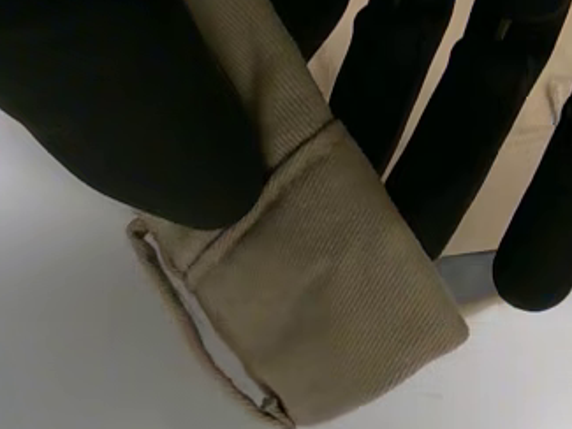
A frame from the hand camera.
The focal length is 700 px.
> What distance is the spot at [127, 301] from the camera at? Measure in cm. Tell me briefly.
Around 20.0 cm.
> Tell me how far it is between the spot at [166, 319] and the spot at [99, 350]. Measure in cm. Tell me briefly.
Just about 2.1 cm.
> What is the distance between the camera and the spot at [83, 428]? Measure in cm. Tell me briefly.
Maybe 18.6 cm.
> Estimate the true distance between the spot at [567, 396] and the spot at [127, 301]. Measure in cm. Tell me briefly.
Close to 16.0 cm.
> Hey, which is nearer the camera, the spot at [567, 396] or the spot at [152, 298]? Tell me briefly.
The spot at [152, 298] is nearer.
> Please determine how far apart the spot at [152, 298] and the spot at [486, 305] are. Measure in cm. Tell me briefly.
I'd say 11.8 cm.
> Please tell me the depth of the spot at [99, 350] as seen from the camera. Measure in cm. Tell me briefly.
I'd estimate 19.3 cm.
